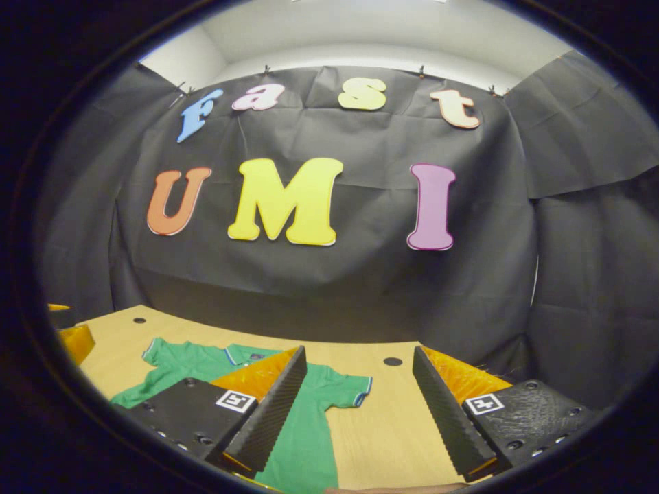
> For this image, determine the depth of the spot at pixel (284,159).
1) 185.2 cm 2) 303.9 cm 3) 112.9 cm 4) 68.8 cm
4) 68.8 cm
> Give me the range from the camera to the spot at pixel (478,221).
1) 211.3 cm 2) 60.3 cm 3) 395.6 cm 4) 112.9 cm
2) 60.3 cm
> How far is the spot at pixel (490,207) beyond the spot at pixel (246,403) as seen from the camera?
1) 114.8 cm 2) 53.9 cm
2) 53.9 cm
